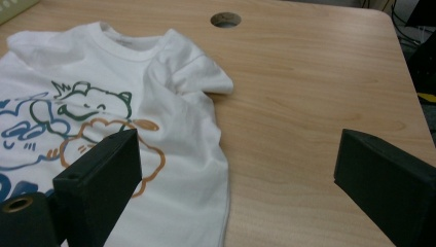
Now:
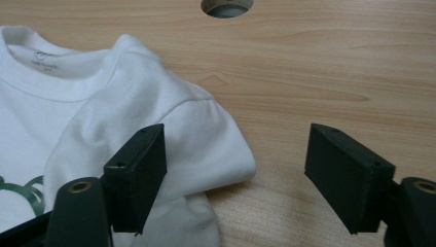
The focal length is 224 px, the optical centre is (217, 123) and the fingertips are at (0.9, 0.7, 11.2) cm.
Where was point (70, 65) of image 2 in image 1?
[139, 43]
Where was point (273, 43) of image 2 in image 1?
[249, 42]
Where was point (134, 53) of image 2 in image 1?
[178, 35]
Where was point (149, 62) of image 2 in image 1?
[186, 38]
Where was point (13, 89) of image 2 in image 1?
[106, 53]
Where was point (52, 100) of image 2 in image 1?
[128, 60]
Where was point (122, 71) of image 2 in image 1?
[171, 44]
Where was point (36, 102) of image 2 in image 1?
[119, 60]
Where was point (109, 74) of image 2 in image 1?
[161, 47]
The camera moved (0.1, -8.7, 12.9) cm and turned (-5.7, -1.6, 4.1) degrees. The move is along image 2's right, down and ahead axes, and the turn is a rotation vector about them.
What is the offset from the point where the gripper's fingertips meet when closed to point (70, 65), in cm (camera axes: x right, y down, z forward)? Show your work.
Match in image 1: (139, 43)
Lens distortion: small
Without the rotation = (139, 43) rotated by (5.7, 1.6, -4.1) degrees = (136, 24)
Shift in x = 136 − 70 = 66 px
Pixels from centre = 136 − 217 = -81 px
Depth = (focal length × move right − pixels from centre × move ahead) / shift = (224 × 0.1 − (-81) × 12.9) / 66 = (22.4 − (-1044.9)) / 66 = 1067.3 / 66 = 16.2 cm
Right of the camera = (x − centre x) × depth / focal length = (70 − 217) × 16.2 / 224 = -10.6 cm
Down from the camera = (y − centre y) × depth / focal length = (65 − 123) × 16.2 / 224 = -4.2 cm
From the fingertips = (right, down, depth) − fingertips = (-10.6, -4.2, 16.2) − (0.9, 0.7, 11.2) = (-11.5, -4.9, 5.0) cm
Between the fingers? no
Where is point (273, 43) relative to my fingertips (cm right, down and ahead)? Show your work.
Match in image 1: (249, 42)
Lens distortion: small
Without the rotation = (249, 42) rotated by (5.7, 1.6, -4.1) degrees = (250, 13)
Shift in y = 13 − 43 = -30 px
Pixels from centre = 13 − 123 = -110 px
Depth = (focal length × move down − pixels from centre × move ahead) / shift = (224 × (-8.7) − (-110) × 12.9) / (-30) = (-1948.8 − (-1419)) / (-30) = -529.8 / (-30) = 17.7 cm
Right of the camera = (x − centre x) × depth / focal length = (273 − 217) × 17.7 / 224 = 4.4 cm
Down from the camera = (y − centre y) × depth / focal length = (43 − 123) × 17.7 / 224 = -6.3 cm
From the fingertips = (right, down, depth) − fingertips = (4.4, -6.3, 17.7) − (0.9, 0.7, 11.2) = (3.5, -7.0, 6.5) cm
Between the fingers? no
